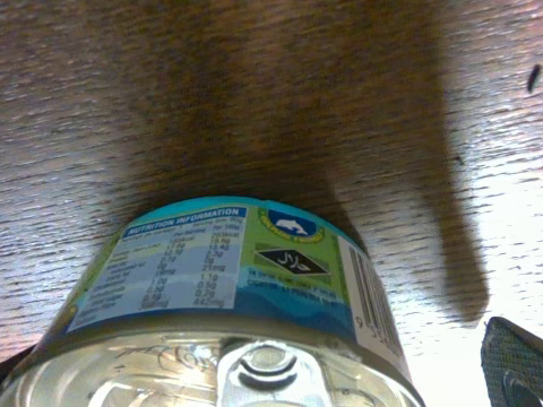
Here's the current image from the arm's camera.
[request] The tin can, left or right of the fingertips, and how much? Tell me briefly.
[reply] From here, 0.4 in left.
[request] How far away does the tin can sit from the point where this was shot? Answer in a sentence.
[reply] I'd estimate 2.2 in.
